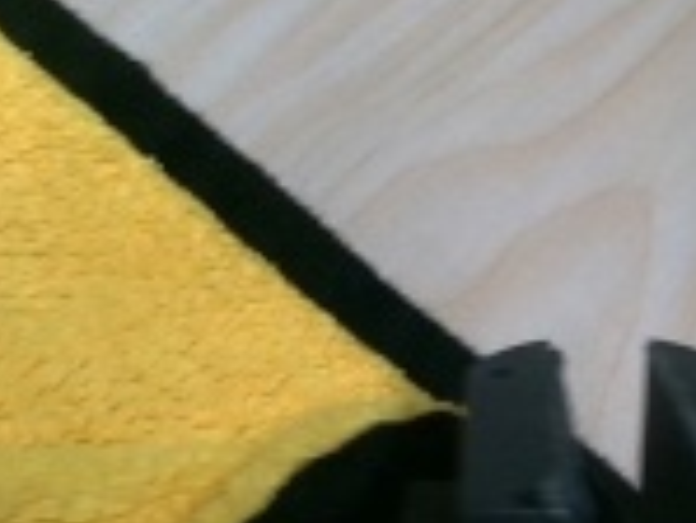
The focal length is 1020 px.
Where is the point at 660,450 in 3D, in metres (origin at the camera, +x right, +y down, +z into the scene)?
(0.028, 0.017, 0.086)

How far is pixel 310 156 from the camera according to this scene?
0.460ft

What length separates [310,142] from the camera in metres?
0.14

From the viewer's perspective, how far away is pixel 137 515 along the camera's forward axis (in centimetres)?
9.4

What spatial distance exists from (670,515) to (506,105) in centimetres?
8.8

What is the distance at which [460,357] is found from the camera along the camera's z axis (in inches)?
4.90

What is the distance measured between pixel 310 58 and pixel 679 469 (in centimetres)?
9.0

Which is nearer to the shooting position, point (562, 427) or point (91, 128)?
point (562, 427)

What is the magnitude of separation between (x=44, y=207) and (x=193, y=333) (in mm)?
22

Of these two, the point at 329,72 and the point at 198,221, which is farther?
the point at 329,72

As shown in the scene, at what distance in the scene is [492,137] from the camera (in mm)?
152

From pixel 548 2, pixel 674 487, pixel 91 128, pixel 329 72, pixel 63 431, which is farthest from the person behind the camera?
pixel 548 2

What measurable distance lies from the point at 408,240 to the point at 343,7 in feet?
0.14

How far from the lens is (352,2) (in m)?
0.16

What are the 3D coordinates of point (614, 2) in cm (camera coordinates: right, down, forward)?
(4.7, -4.6, 18.0)

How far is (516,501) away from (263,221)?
63mm

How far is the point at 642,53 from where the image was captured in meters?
0.17

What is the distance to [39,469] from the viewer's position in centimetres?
10.5

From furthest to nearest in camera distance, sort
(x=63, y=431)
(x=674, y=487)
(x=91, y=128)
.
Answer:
(x=91, y=128)
(x=63, y=431)
(x=674, y=487)

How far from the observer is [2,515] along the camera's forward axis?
3.98 inches

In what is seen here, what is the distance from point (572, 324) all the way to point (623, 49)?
0.06 metres

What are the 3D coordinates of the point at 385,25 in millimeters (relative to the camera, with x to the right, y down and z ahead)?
(6, -36, 159)

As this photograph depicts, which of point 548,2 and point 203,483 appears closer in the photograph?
point 203,483
